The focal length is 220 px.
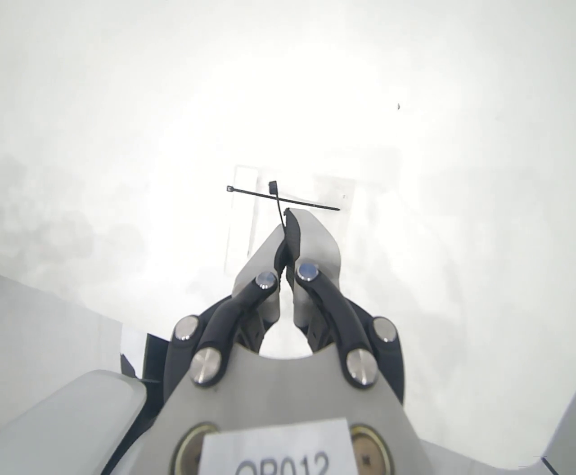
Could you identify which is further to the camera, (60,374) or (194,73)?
(60,374)

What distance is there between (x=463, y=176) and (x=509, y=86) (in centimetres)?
6.8

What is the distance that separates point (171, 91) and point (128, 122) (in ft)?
0.209

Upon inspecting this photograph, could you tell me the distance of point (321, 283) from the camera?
6.9 cm

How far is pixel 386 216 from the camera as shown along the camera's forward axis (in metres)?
0.175

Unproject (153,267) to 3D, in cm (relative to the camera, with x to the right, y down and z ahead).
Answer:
(-16.2, 4.8, 23.3)

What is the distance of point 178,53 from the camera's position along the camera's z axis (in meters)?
0.199

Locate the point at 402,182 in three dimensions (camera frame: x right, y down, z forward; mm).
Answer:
(93, -37, 170)

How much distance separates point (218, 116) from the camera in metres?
0.198

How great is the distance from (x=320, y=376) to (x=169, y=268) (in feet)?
0.719

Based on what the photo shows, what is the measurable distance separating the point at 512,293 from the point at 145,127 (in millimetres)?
374

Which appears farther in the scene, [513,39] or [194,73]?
[194,73]

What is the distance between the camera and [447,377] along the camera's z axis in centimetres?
18.0

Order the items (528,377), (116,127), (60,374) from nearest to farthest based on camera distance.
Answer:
1. (528,377)
2. (116,127)
3. (60,374)

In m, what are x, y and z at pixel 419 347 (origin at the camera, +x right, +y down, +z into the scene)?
(0.115, 0.108, 0.182)

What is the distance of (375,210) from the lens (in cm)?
17.7

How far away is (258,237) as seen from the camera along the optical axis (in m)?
0.202

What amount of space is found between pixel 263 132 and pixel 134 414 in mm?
520

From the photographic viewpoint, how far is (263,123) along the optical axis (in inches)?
7.47

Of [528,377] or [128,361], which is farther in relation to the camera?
[128,361]

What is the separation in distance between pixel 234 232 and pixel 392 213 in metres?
0.149

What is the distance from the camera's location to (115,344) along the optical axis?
126.9 cm

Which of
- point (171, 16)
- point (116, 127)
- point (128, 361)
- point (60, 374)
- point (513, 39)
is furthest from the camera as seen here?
point (60, 374)
